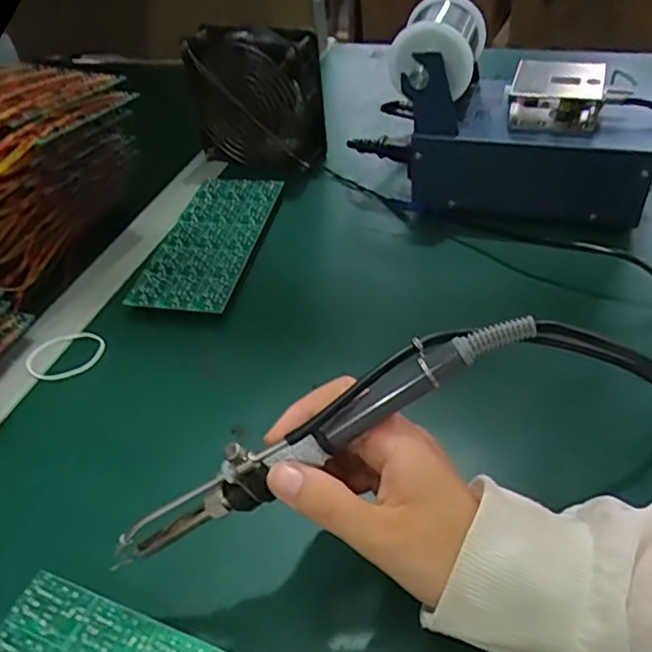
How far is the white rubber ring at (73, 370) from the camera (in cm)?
43.9
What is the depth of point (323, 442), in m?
0.248
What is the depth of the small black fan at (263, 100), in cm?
57.3
